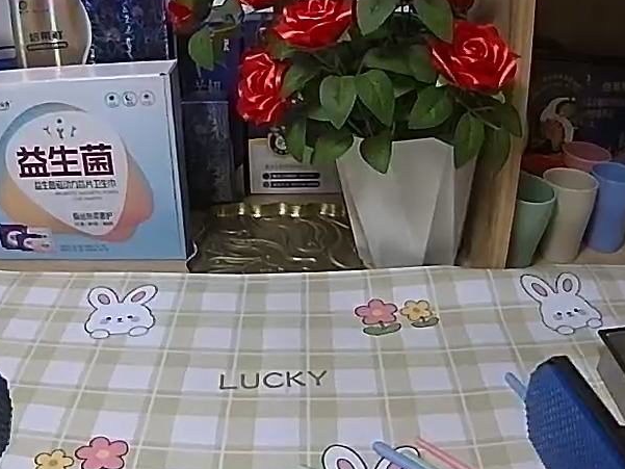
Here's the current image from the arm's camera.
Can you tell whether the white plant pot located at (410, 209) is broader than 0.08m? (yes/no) Yes.
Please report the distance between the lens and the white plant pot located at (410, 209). 0.663m or so.
